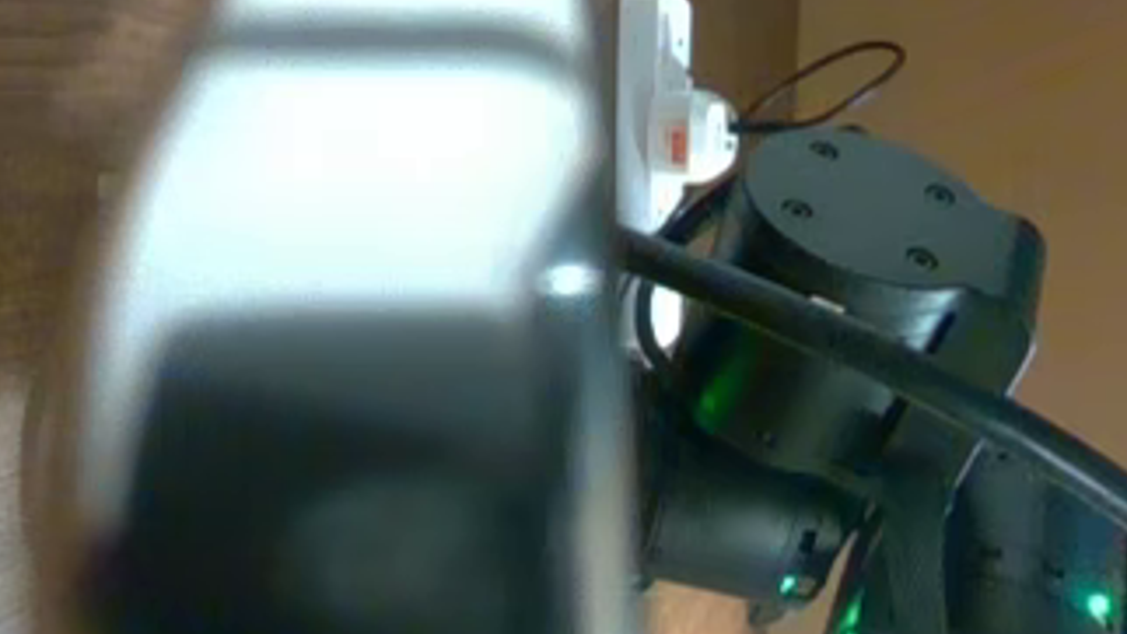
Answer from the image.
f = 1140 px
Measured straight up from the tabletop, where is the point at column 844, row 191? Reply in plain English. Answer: It's 20.2 cm up.
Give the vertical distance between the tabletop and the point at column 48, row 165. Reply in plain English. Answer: It's 0.0 cm up.
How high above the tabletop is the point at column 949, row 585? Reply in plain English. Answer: Its height is 22.9 cm.
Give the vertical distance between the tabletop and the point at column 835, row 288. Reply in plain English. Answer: It's 20.6 cm up.
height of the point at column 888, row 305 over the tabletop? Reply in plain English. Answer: It's 21.6 cm up.
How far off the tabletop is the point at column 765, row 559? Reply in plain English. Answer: Its height is 18.6 cm.
